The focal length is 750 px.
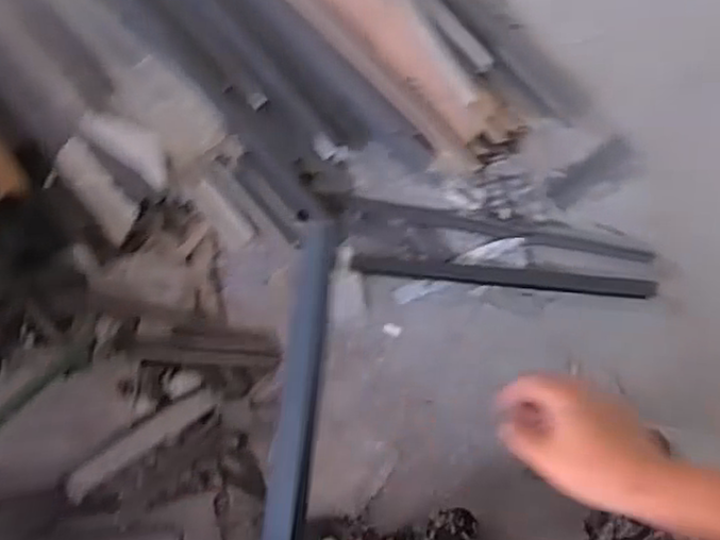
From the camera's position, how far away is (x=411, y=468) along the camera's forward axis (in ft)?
4.560

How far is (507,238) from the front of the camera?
143.8 cm

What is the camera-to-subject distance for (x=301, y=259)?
1475 mm

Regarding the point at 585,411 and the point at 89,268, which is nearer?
the point at 585,411

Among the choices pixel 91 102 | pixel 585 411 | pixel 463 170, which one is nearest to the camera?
pixel 585 411

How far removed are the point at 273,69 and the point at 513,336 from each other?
2.270 feet

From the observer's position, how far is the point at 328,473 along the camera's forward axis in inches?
54.92

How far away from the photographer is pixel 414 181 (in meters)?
1.466

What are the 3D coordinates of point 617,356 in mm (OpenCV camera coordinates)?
(475, 160, 1362)

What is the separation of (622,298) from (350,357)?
1.719 feet

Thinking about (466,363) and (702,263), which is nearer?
(466,363)

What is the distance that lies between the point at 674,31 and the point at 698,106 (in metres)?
0.162

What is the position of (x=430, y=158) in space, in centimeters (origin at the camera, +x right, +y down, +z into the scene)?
(13.6, -21.5, 144.5)

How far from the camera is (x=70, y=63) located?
157.0cm

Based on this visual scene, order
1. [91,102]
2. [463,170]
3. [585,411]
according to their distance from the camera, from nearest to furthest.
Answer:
[585,411]
[463,170]
[91,102]

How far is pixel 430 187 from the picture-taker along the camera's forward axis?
1.468 m

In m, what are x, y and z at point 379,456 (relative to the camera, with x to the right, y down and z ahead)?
(0.036, 0.349, 1.403)

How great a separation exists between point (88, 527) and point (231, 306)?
0.471 meters

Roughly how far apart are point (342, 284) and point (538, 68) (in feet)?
1.859

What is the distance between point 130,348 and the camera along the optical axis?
1.482 metres

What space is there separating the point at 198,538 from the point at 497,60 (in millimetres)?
1061

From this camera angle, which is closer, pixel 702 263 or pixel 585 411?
pixel 585 411

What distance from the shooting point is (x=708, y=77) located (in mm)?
1504
